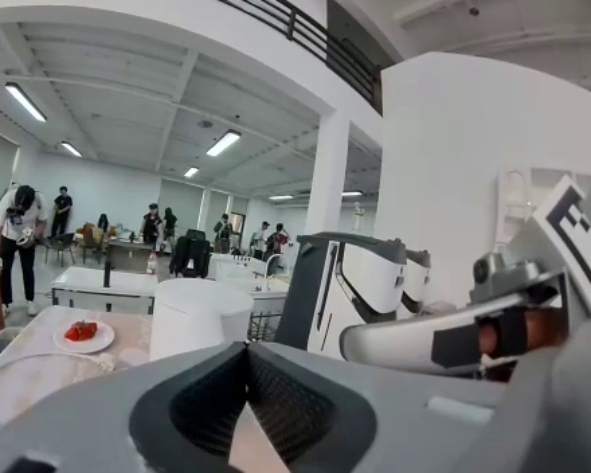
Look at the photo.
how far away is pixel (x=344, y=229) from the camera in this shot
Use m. 5.528 m
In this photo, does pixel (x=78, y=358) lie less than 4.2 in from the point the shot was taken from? No
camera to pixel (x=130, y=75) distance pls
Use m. 1.535 m
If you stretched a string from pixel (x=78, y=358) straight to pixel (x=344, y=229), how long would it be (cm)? 560.0 cm
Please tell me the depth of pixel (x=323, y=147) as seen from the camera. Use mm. 2101 mm
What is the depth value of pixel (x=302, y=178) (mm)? 5087 mm
